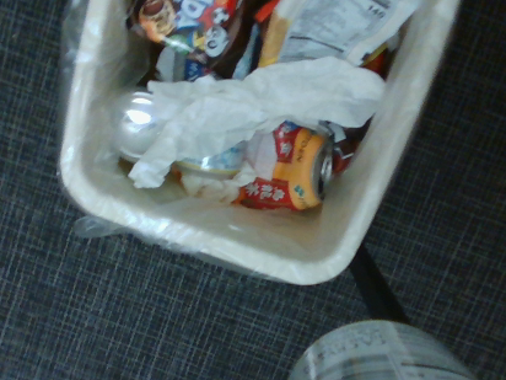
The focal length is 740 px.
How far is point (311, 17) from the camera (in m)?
0.505
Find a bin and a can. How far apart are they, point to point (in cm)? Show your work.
Bin: pixel (301, 249), depth ≈ 53.2 cm
Can: pixel (290, 159), depth ≈ 58.4 cm
Difference in the image plane ≈ 7.1 cm
Depth difference = 58.4 − 53.2 = 5.2 cm
Total distance = √(difference in the image plane² + depth difference²) = √(7.1² + 5.2²) = 8.8 cm
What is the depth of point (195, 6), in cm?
50.3
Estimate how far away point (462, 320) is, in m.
0.874
